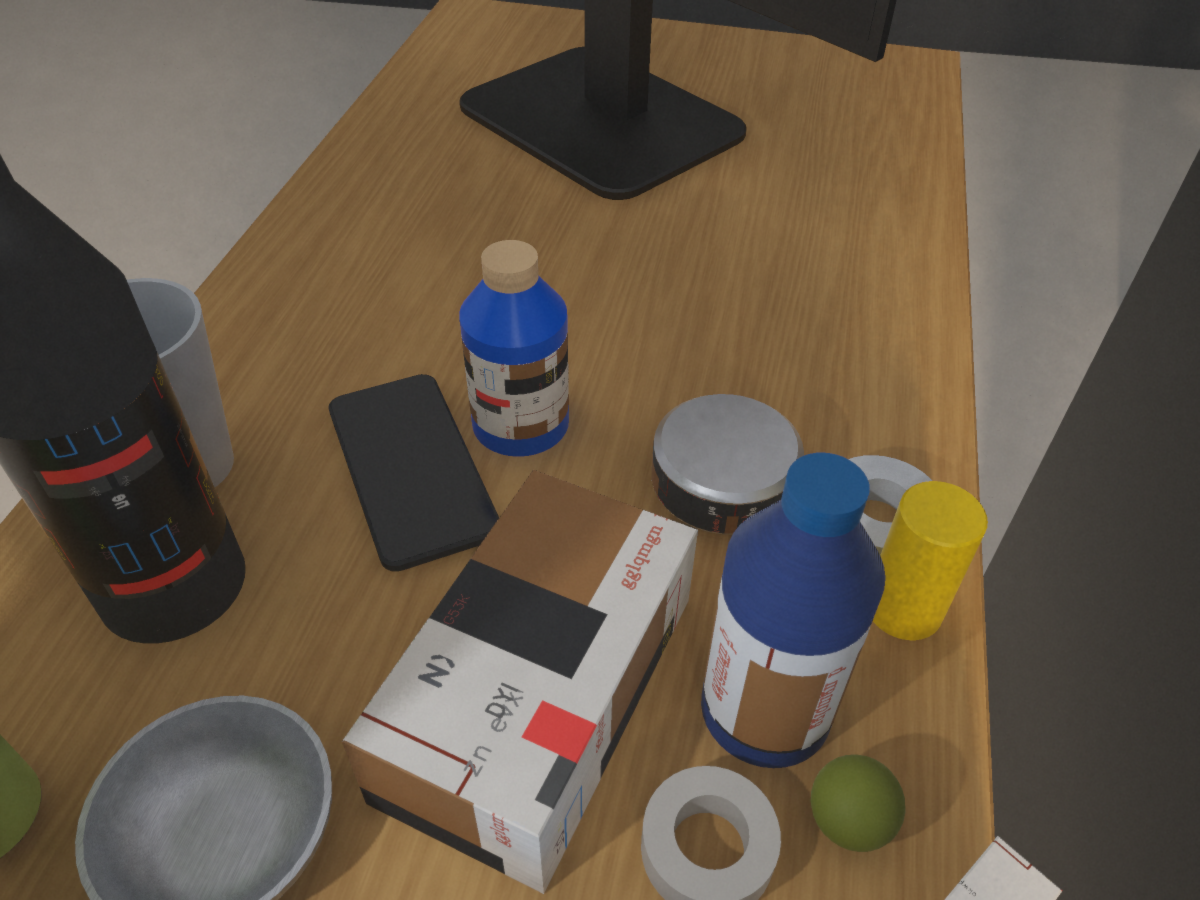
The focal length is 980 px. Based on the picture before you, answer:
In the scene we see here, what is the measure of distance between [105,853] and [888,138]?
2.542 feet

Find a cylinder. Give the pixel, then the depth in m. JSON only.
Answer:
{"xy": [927, 557], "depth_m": 0.454}

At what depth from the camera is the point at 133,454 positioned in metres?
0.414

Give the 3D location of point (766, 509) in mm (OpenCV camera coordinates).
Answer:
(66, 24, 389)

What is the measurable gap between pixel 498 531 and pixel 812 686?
16.3 cm

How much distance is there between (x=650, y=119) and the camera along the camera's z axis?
849mm

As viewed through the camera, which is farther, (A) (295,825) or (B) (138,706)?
(B) (138,706)

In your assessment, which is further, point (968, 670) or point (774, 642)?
point (968, 670)

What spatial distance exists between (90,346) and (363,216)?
16.21 inches

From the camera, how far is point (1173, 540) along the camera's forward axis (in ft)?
2.938

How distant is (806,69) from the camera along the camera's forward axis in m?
0.938

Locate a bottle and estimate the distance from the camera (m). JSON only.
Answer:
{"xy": [792, 615], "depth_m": 0.370}

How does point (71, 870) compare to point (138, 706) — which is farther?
point (138, 706)

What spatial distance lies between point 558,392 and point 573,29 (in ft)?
1.904

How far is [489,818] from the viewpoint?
0.380 meters

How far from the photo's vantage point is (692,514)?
0.540 meters

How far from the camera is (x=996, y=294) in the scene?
7.146 ft

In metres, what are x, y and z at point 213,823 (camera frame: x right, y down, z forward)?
(-0.170, 0.165, 0.430)

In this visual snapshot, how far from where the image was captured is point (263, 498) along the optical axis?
56.3 cm
